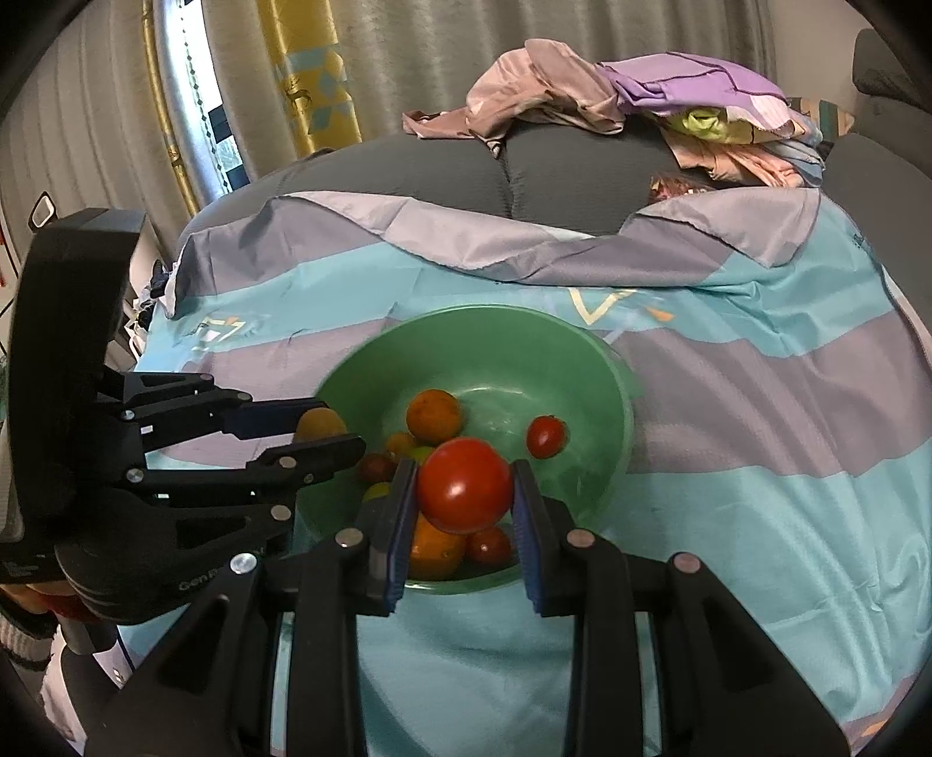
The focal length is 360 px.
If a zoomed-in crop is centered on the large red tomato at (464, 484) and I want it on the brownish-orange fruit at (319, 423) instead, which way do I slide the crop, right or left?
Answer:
Left
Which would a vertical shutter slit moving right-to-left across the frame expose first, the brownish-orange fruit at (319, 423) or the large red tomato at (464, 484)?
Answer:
The large red tomato
